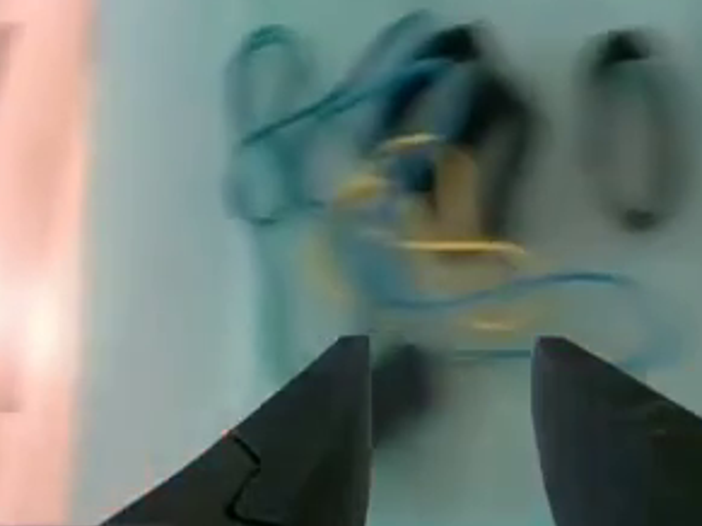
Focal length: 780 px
The distance from the camera to the spot at [575, 107] is 23 centimeters.
From the viewpoint of this photo, the spot at [319, 215] is 26 centimeters away.
By my estimate, the spot at [640, 452] is 7 centimeters from the camera.
The spot at [474, 42] sits 23 centimeters from the camera.
